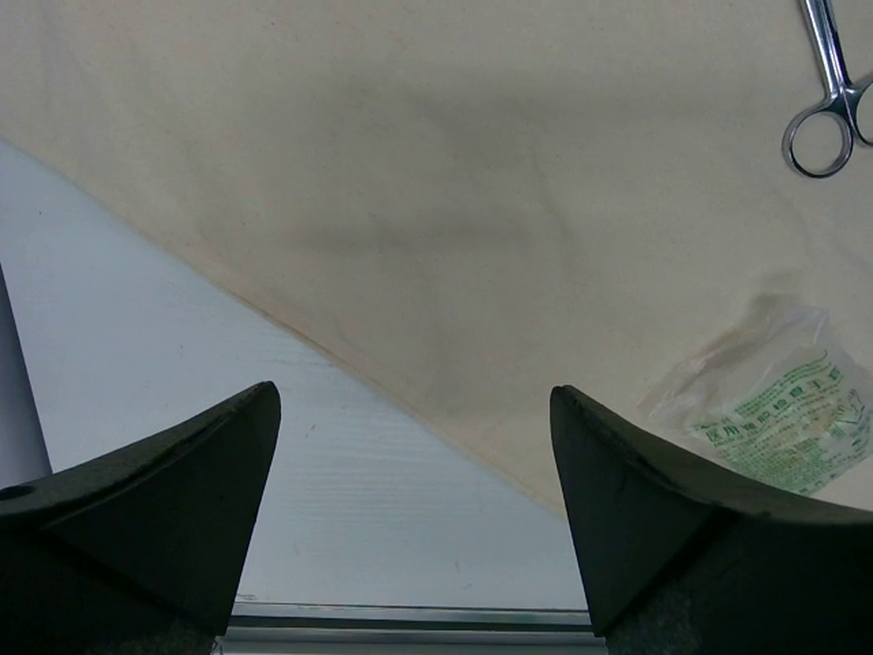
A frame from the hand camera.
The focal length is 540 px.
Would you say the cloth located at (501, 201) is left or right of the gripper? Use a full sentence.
To reach the cloth, the hand has to go right.
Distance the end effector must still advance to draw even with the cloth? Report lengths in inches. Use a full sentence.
The forward distance from the fingertips along the gripper's pointing direction to the cloth is 4.5 inches.
